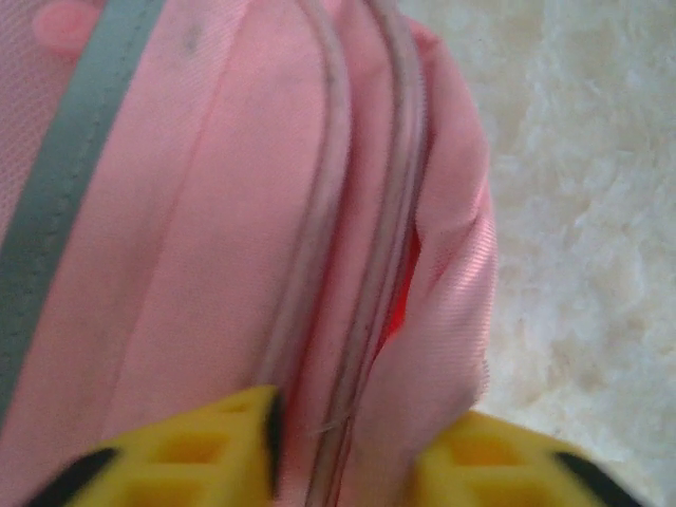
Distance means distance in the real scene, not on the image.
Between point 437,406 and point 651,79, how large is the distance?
463 millimetres

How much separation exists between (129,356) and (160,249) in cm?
3.1

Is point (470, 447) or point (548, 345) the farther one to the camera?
point (548, 345)

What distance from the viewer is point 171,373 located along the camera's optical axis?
11.1 cm

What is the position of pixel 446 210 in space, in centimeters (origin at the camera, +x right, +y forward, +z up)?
(2.5, 9.1, 0.9)

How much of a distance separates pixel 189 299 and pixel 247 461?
6.1 cm

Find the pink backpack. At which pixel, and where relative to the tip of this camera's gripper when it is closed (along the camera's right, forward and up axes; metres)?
[211,275], offset (-0.036, 0.023, 0.029)

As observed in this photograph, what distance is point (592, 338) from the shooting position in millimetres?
340

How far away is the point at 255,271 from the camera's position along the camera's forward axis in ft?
0.37

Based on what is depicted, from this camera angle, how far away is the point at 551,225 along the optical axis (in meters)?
0.33

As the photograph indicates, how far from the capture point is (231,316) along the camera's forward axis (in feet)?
0.37

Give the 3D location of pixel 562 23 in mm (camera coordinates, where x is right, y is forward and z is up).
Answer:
(197, 354, 198)

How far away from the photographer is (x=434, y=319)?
7.6cm

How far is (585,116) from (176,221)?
36.9 cm

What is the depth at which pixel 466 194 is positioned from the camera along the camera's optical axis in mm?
89

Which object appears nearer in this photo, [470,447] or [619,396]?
[470,447]

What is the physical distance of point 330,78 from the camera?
118 millimetres

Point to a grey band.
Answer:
[58, 201]
